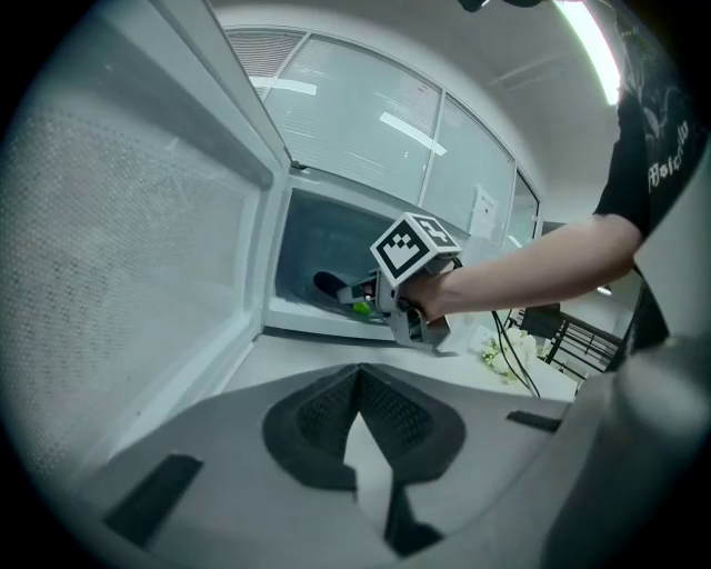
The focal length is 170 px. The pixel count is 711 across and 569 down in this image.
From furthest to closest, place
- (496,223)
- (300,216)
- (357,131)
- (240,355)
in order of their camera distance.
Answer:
1. (496,223)
2. (357,131)
3. (300,216)
4. (240,355)

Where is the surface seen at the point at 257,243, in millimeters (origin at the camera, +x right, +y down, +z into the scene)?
(-107, -43, 162)

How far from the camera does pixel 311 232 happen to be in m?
0.46

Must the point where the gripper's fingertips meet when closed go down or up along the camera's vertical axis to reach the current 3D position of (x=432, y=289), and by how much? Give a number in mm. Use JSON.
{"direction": "up", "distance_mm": 47}

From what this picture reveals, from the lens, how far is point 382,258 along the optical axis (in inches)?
7.85

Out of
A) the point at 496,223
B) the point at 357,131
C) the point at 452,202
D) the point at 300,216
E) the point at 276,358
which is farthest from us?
the point at 496,223

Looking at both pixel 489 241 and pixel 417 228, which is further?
pixel 489 241

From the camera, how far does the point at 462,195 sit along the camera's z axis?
41.99 inches

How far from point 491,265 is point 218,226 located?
254mm

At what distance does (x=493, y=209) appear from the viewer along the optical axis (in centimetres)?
120.2

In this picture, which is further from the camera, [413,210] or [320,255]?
[320,255]

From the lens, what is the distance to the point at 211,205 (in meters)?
0.09

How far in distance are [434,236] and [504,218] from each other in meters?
1.86

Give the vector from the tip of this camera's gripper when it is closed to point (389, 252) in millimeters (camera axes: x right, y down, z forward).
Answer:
(30, -90, 84)

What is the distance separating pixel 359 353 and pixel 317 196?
0.25 meters

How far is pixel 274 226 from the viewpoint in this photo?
18.9 centimetres

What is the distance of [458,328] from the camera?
0.30m

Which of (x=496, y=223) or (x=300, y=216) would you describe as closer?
(x=300, y=216)

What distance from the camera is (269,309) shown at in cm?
23.0

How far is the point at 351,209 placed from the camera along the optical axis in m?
0.23

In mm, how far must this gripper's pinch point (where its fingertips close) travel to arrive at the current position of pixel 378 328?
182

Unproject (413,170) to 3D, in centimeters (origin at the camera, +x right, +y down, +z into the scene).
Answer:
(35.8, -71.9, 91.3)

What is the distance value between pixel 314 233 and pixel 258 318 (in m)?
0.32

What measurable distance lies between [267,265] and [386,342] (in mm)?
259

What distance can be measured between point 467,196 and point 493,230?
1.591ft

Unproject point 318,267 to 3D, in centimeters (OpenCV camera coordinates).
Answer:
(-11.8, -5.1, 49.8)

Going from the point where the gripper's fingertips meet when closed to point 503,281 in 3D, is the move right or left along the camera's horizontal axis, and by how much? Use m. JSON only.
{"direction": "right", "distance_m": 0.143}
